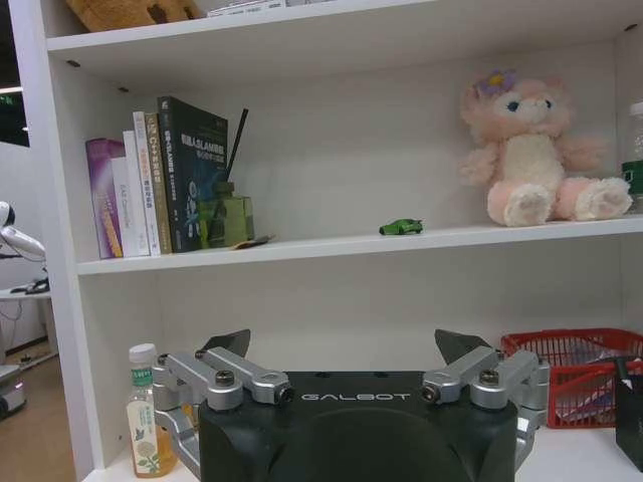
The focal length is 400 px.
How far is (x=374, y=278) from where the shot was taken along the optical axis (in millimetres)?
824

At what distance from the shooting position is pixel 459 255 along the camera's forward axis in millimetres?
804

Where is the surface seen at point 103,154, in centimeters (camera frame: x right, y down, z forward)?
(-37.1, -15.8, 66.5)

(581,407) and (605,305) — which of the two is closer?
(581,407)

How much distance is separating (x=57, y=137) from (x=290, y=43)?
0.394 meters

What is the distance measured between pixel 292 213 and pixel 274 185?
70mm

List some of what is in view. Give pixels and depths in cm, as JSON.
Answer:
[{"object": "tiny green toy car", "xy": [401, 227], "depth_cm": 62.8}, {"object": "pink plush rabbit", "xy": [532, 151], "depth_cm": 65.0}]

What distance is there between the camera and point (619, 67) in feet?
2.415

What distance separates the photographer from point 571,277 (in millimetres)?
789

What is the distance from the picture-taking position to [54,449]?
2144 mm

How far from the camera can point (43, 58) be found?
598mm

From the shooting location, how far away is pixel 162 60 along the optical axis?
2.177 feet

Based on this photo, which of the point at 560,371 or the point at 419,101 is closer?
the point at 560,371

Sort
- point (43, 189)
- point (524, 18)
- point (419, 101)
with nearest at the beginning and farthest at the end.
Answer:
point (524, 18), point (419, 101), point (43, 189)

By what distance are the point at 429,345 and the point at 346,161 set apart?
42.1 cm

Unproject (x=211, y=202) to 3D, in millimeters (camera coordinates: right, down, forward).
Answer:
(-203, -81, 718)

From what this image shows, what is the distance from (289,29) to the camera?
1.938 feet

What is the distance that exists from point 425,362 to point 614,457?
0.336 metres
